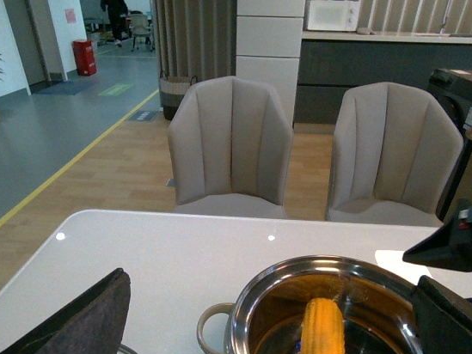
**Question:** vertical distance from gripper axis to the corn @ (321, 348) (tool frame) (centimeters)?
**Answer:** down: 21.9 cm

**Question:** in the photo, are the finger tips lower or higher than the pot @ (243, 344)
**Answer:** higher

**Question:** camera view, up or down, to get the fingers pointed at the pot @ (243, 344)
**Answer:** down

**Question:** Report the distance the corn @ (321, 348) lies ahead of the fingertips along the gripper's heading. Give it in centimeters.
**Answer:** 14.8 cm

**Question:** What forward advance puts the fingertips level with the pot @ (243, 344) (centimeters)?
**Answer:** 15.3 cm

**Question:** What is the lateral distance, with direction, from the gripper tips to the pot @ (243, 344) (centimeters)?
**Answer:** left: 0.3 cm

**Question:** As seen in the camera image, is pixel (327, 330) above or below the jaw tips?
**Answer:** below

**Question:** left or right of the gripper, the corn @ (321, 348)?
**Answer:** right

